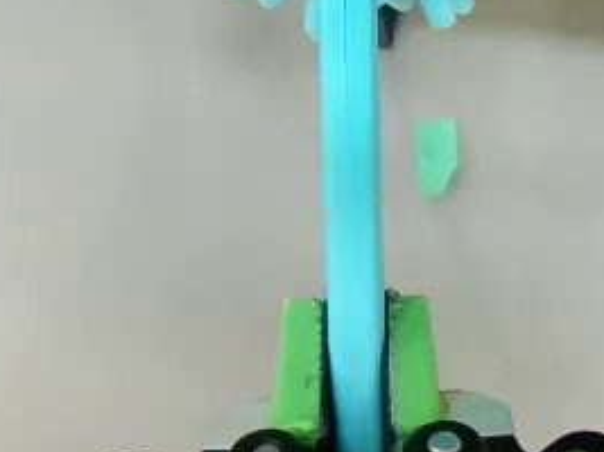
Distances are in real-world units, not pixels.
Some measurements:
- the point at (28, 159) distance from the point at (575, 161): 0.294 m
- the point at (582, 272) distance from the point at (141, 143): 0.238 m
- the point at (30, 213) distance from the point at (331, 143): 0.348 m
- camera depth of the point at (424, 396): 0.122 m
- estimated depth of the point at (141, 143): 0.431 m
